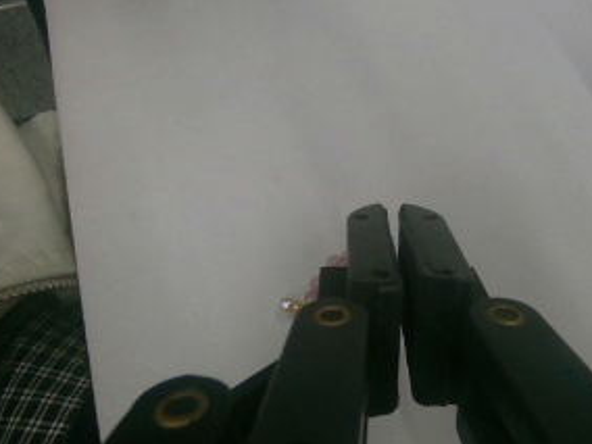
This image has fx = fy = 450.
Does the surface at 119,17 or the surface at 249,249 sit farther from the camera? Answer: The surface at 119,17
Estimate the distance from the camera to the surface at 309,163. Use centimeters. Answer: 14 cm
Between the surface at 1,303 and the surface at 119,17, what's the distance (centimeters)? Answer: 10 cm
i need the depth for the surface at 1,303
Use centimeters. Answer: 14 cm
